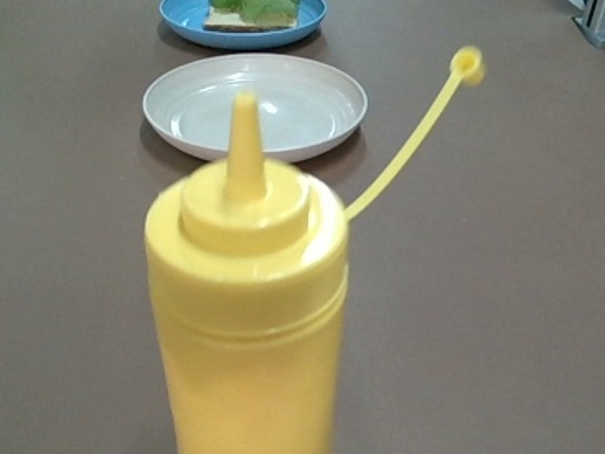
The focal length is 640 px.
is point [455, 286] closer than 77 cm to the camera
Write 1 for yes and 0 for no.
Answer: 1
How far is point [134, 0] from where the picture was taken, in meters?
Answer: approx. 0.859 m
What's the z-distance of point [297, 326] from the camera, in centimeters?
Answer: approx. 18.2 cm
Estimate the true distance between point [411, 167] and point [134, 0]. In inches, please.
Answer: approx. 20.3 in
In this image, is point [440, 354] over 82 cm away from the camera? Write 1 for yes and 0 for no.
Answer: 0
